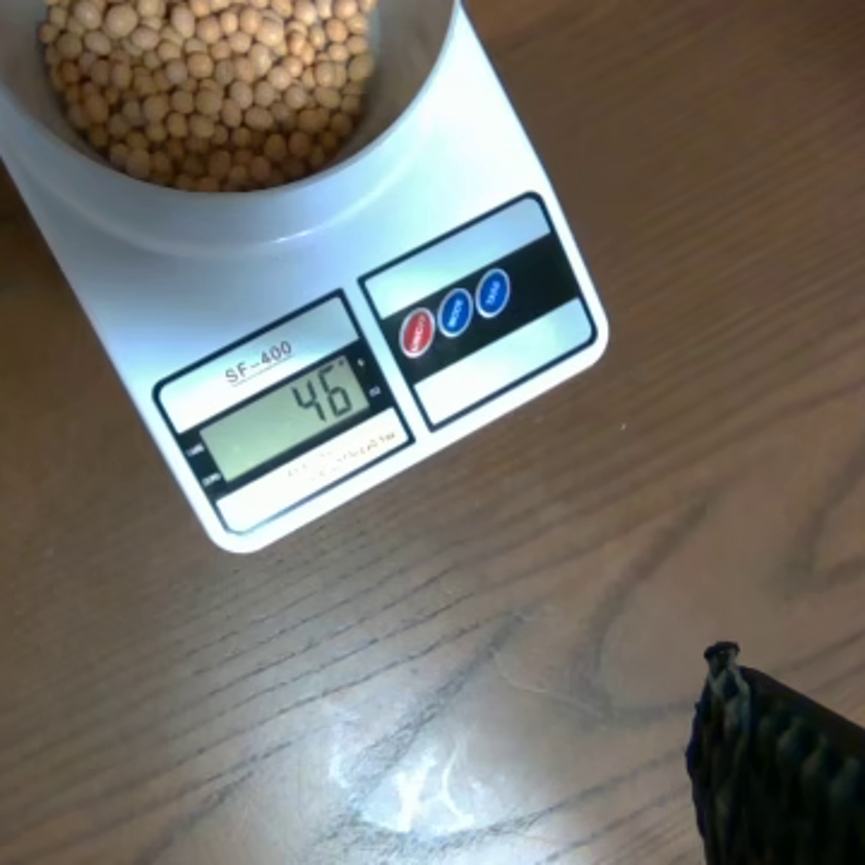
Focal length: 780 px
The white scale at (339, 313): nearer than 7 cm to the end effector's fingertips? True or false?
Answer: False.
